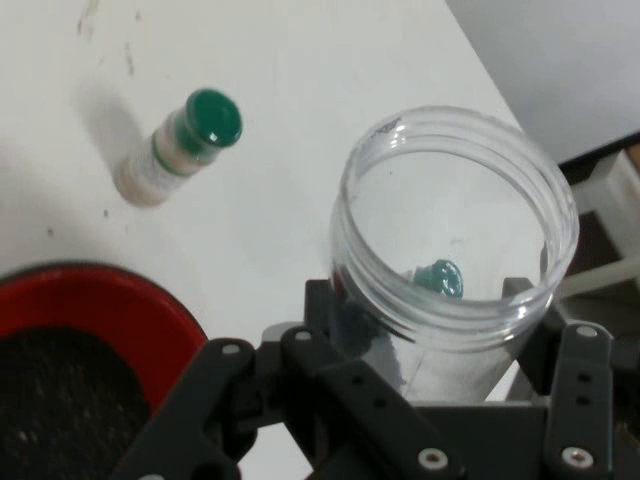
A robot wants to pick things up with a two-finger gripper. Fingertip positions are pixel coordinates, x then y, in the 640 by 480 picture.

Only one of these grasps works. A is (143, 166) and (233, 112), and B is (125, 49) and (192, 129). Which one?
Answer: A

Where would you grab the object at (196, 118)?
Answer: [[156, 100], [223, 176]]

